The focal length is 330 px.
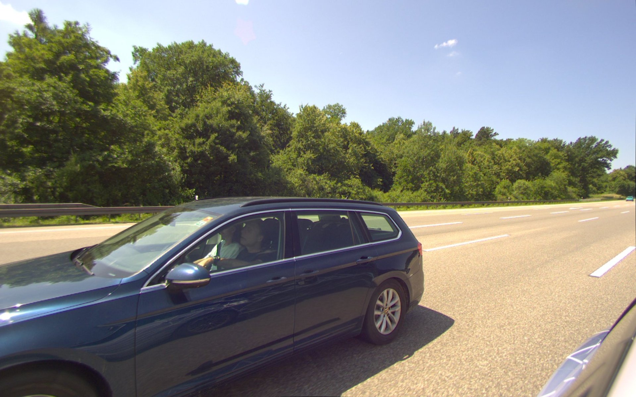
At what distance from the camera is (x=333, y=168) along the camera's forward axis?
38.2m

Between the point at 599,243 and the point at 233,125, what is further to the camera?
the point at 233,125

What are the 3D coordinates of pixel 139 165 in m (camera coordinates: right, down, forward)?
(-11.27, -1.82, 21.30)

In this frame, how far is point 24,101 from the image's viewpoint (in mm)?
18147

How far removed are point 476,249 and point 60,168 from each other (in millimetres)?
21990

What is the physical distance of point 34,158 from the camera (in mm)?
20074

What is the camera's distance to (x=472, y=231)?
13.6 meters

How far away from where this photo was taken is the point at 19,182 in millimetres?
17874

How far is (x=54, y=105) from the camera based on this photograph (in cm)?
1881

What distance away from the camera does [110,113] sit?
21189 mm

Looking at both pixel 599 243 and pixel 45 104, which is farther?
pixel 45 104

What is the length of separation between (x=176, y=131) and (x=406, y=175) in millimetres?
33991

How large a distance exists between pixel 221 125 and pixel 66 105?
9409mm

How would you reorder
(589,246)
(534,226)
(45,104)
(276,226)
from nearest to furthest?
(276,226), (589,246), (534,226), (45,104)

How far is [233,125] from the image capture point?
28671 mm

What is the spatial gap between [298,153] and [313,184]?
520 centimetres

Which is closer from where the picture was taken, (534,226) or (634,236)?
(634,236)

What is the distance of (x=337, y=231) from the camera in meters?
4.38

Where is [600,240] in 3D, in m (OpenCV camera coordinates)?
(9.68, 1.50, 11.09)

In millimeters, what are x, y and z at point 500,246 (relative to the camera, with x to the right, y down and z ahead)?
(5498, 1460, 9668)

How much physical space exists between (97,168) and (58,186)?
6.94 feet

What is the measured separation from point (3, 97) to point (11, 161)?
3860mm

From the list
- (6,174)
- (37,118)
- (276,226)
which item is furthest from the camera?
(37,118)
